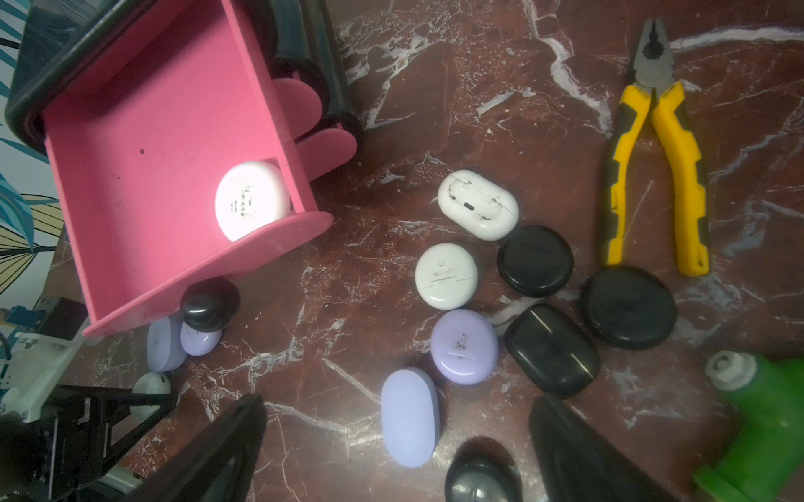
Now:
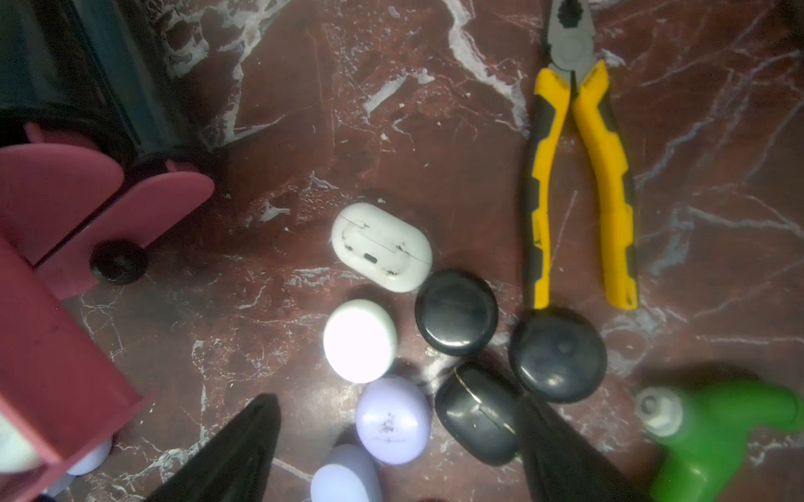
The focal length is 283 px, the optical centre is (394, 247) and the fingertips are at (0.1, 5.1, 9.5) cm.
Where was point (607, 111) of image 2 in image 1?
[683, 116]
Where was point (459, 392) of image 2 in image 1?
[530, 325]
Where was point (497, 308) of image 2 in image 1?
[572, 267]
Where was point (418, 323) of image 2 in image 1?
[499, 264]
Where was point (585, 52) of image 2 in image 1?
[665, 76]
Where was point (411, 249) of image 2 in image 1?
[504, 202]
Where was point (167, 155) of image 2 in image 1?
[337, 118]
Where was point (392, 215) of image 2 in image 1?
[490, 181]
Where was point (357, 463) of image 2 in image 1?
[426, 375]
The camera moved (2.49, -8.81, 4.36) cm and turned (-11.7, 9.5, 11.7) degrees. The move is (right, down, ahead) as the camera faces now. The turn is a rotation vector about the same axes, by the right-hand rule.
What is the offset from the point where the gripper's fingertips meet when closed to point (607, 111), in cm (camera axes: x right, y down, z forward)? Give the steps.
Same point in image 1: (683, 116)
Lens distortion: small
Corrected for the turn = (683, 116) rotated by (11.7, -9.5, -11.7) degrees = (595, 9)
Shift in y = 9 - 111 = -102 px
Pixels from centre = 9 - 247 = -238 px
Depth = (focal length × move down - pixels from centre × move ahead) / shift = (283 × (-8.81) - (-238) × 4.36) / (-102) = (-2493.23 - (-1037.68)) / (-102) = -1455.55 / (-102) = 14.3 cm
Right of the camera ≈ 10.8 cm
Down from the camera ≈ -6.4 cm
From the fingertips = (right, down, depth) - fingertips = (10.8, -6.4, 14.3) - (0.1, 5.1, 9.5) = (10.7, -11.5, 4.8) cm
Between the fingers? no
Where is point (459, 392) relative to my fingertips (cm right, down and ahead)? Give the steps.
Same point in image 1: (530, 325)
Lens distortion: small
Corrected for the turn = (530, 325) rotated by (11.7, -9.5, -11.7) degrees = (480, 241)
Shift in y = 241 - 392 = -151 px
Pixels from centre = 241 - 247 = -6 px
Depth = (focal length × move down - pixels from centre × move ahead) / shift = (283 × (-8.81) - (-6) × 4.36) / (-151) = (-2493.23 - (-26.16)) / (-151) = -2467.07 / (-151) = 16.3 cm
Right of the camera ≈ 3.8 cm
Down from the camera ≈ 7.8 cm
From the fingertips = (right, down, depth) - fingertips = (3.8, 7.8, 16.3) - (0.1, 5.1, 9.5) = (3.7, 2.7, 6.8) cm
Between the fingers? no
